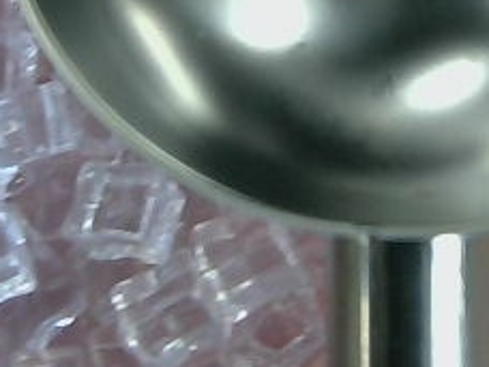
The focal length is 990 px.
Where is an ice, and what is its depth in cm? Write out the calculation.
Pixel: (125, 217)
Edge pixels: (77, 201), (179, 224)
Size in pixels = sqrt((179 - 77)^2 + (224 - 201)^2) = 105 px
Real size ≈ 2.9 cm
Distance from the camera = focal length * real size / size in pixels = 990 * 2.9 / 105 = 27.3 cm
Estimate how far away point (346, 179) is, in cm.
12.5
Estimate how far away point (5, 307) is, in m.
0.264
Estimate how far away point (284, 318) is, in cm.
27.0
